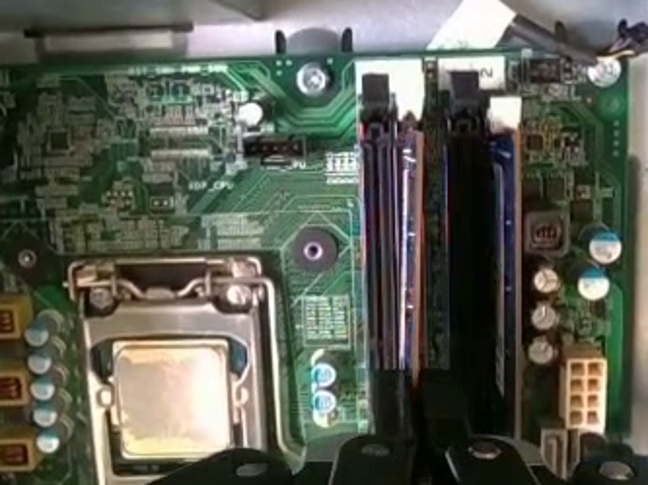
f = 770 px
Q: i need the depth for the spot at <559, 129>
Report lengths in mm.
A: 189 mm from the camera.
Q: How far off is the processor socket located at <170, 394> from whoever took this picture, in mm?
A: It's roughly 205 mm from the lens.
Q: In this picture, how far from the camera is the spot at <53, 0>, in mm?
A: Somewhere near 130 mm.
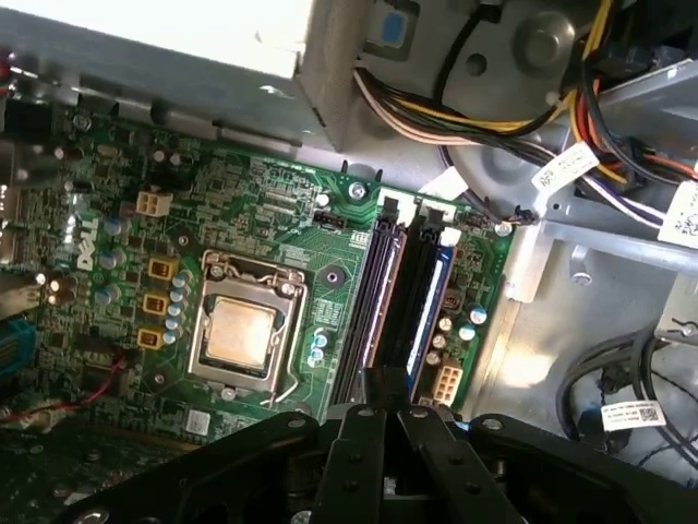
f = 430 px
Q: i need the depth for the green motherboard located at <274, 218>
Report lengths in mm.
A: 208 mm from the camera.
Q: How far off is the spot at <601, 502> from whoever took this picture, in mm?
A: It's roughly 83 mm from the lens.
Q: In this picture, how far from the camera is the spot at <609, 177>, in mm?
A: Somewhere near 187 mm.
